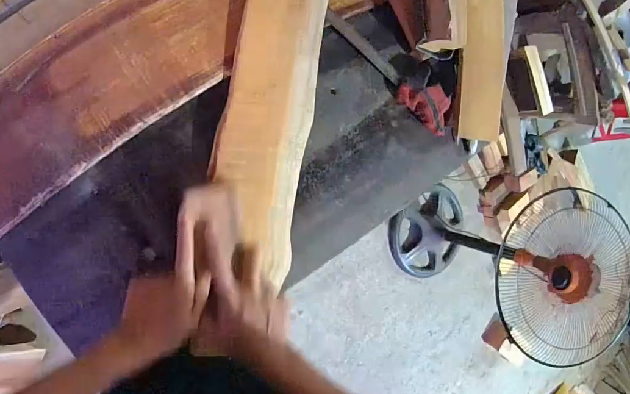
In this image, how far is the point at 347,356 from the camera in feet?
4.598

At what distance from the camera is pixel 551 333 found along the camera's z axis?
2.603 ft

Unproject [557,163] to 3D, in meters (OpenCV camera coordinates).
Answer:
(1.310, -0.212, 1.702)

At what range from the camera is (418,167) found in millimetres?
555

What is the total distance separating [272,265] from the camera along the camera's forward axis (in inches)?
17.93

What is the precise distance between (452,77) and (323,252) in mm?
330

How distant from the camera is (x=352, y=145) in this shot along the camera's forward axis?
0.508 m

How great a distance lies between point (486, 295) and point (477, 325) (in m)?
0.156

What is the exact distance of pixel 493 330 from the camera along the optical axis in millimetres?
1678

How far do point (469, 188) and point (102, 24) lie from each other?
1.519 metres

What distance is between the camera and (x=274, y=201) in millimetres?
449

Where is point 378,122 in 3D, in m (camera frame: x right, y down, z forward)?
(0.091, -0.106, 0.522)

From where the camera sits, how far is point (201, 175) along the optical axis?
17.24 inches

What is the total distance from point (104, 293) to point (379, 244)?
43.87 inches

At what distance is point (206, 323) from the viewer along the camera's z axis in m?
0.368

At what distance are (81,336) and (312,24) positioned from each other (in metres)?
0.494

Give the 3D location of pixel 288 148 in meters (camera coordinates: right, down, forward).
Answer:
(-0.031, -0.058, 0.450)
